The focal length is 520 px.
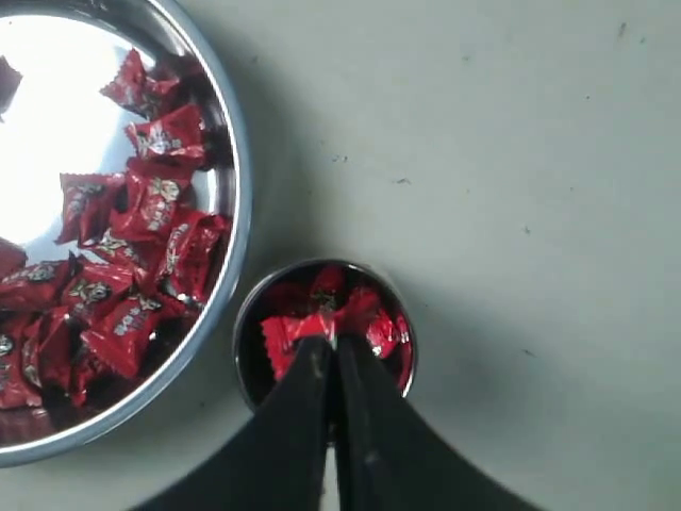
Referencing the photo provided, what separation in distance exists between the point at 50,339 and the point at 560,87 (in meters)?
0.271

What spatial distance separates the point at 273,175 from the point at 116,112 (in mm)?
83

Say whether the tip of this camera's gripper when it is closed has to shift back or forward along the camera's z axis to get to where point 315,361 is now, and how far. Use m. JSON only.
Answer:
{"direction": "back", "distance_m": 0.020}

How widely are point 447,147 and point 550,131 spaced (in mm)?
53

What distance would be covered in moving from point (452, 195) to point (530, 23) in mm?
97

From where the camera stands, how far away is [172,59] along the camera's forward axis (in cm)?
24.9

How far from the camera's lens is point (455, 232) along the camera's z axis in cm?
26.5

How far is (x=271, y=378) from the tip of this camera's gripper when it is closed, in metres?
0.087

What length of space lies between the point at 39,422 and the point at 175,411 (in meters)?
0.057

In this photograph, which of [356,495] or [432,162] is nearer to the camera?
[356,495]

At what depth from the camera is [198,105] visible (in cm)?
24.8

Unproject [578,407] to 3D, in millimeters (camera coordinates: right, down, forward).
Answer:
(119, 86, 262)

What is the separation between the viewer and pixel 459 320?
0.263m

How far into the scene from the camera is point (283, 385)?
3.60 inches

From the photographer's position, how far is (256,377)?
19.5 centimetres

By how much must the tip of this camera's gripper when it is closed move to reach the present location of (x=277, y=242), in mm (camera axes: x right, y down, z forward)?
(-30, -27, 142)

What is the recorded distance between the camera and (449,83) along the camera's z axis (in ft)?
0.879

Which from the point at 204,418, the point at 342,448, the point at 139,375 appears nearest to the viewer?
the point at 342,448

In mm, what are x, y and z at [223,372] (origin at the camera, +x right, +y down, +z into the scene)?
(-57, 69, 259)

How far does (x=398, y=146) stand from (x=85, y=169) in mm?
155

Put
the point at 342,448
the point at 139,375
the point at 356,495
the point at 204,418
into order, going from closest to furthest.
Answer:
1. the point at 356,495
2. the point at 342,448
3. the point at 139,375
4. the point at 204,418

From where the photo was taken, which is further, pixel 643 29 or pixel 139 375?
pixel 643 29

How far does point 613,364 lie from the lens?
0.865 feet

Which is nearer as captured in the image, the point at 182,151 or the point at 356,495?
the point at 356,495

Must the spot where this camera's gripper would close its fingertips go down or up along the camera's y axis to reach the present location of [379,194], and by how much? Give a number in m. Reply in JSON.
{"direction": "up", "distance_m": 0.051}

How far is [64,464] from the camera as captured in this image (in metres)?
0.256

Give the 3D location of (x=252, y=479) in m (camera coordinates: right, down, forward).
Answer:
(-0.011, 0.030, 0.065)
